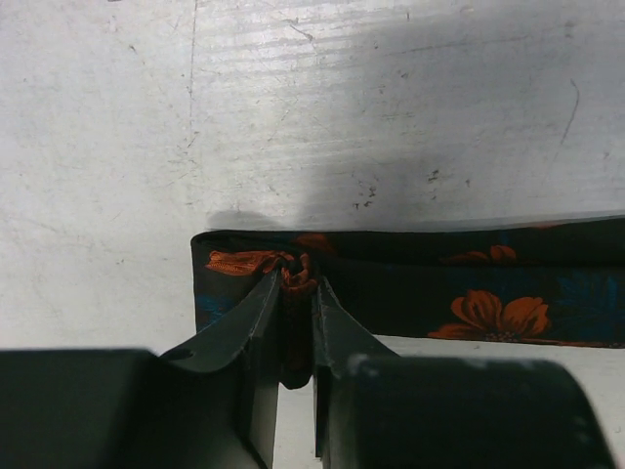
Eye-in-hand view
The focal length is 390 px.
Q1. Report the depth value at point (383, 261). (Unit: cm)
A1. Point (383, 261) sits about 15.2 cm away.

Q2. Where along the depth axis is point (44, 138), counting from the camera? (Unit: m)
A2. It's about 0.160 m away.

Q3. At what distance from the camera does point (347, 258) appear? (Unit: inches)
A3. Maybe 6.0 in.

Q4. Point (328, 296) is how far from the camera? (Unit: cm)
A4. It's about 11.6 cm away.

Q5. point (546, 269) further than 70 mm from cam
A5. yep

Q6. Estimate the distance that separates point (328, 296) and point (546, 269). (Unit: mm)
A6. Straight line: 81 mm.

